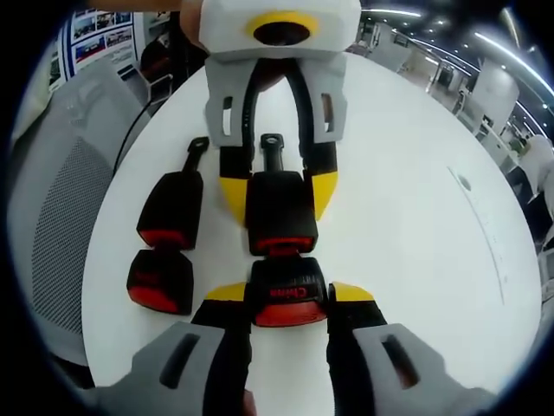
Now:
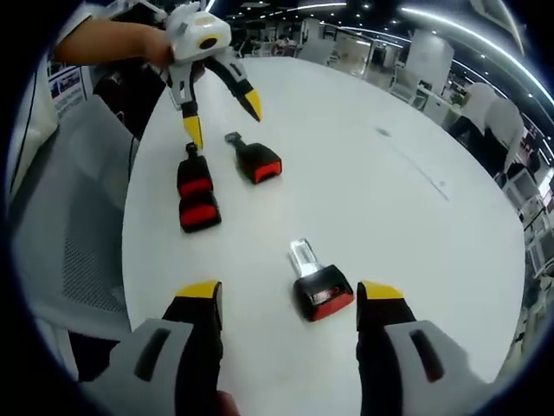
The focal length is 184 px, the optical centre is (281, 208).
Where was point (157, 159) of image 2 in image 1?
[155, 149]
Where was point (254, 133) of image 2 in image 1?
hidden
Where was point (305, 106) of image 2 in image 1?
[381, 117]
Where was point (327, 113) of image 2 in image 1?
[407, 136]
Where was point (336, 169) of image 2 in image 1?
[411, 241]
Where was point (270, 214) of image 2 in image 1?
hidden
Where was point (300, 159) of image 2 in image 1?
[365, 208]
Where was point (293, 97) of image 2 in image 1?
[366, 100]
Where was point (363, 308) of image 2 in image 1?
on the gripper
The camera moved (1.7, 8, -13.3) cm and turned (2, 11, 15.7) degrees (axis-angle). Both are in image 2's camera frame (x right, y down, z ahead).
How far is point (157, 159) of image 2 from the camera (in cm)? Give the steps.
In image 1: (155, 149)
Lens distortion: too large to triangulate
Estimated depth ~ 31.0 cm
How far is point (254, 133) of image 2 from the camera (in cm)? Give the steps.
In image 1: hidden, so can't triangulate
Estimated depth ~ 37.8 cm
